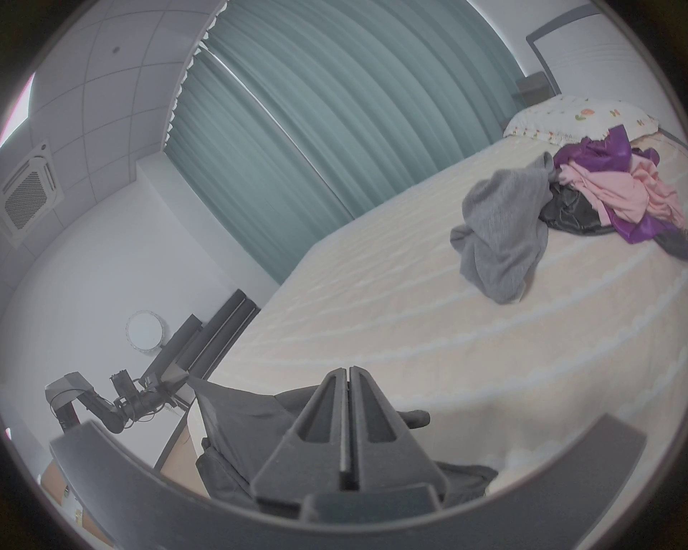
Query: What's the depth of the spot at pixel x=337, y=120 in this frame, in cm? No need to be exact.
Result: 112 cm
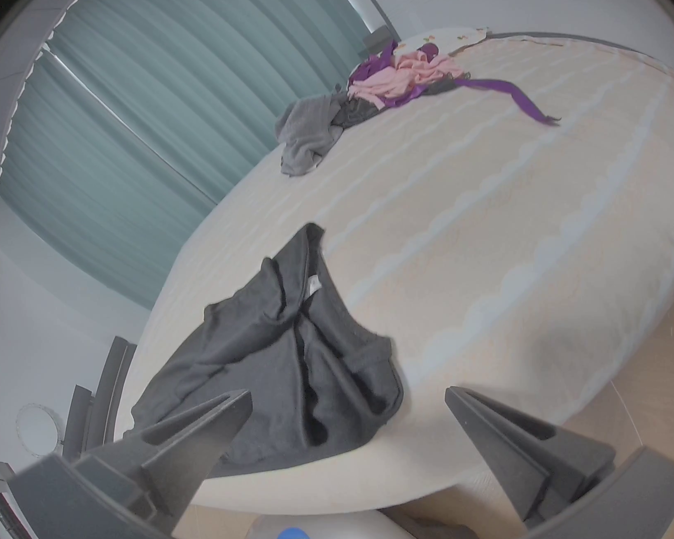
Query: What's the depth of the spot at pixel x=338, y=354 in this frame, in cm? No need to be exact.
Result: 14 cm
